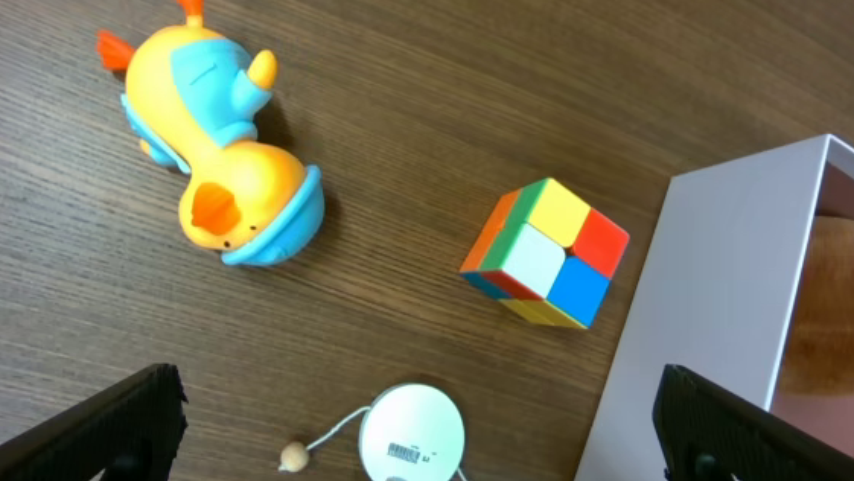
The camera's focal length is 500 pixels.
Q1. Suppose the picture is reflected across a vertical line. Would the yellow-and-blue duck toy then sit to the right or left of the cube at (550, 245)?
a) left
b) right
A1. b

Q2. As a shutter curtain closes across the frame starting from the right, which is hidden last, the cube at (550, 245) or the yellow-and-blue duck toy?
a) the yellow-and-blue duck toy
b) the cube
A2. a

